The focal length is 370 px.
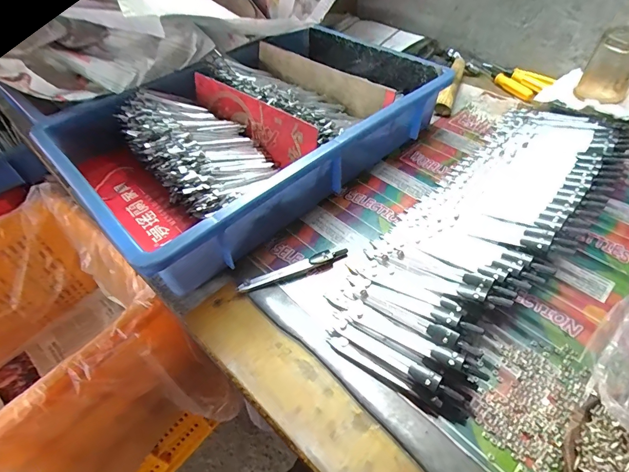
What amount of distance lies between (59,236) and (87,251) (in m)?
0.110

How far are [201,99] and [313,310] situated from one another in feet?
1.079

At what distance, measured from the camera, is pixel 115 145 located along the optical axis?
47.2cm

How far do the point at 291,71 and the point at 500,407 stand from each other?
0.468m

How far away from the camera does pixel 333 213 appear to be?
413 mm

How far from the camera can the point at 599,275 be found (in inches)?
13.48

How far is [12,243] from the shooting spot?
2.086ft

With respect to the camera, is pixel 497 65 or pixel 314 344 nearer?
pixel 314 344

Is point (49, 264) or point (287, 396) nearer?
point (287, 396)

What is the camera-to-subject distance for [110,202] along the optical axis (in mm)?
434

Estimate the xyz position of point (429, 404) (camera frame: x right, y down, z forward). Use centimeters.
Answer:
(8.5, 12.4, 26.9)

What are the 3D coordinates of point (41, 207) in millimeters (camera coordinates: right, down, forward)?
(-473, -49, 642)

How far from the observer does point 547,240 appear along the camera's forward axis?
314 mm

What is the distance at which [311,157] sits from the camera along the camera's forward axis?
0.358 m

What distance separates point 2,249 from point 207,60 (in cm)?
48.1

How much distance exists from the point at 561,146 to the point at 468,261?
21.3 centimetres

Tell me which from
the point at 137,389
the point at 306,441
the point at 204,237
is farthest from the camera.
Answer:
the point at 137,389

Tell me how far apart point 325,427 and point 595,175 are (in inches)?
13.86

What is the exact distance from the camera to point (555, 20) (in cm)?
51.7

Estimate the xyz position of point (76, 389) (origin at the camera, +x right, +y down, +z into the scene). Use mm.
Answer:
(-284, 183, 440)

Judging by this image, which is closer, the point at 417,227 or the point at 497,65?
the point at 417,227

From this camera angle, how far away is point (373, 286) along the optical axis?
0.331 meters

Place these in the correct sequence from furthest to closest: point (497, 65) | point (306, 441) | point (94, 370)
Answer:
point (497, 65), point (94, 370), point (306, 441)
